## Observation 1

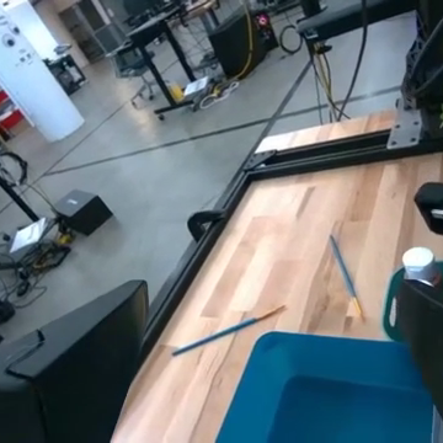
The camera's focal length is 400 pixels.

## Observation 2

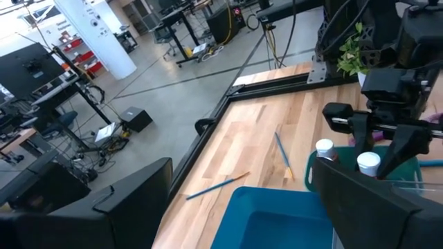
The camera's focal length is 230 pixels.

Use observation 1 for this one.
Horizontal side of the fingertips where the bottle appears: right
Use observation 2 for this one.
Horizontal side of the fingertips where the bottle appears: right
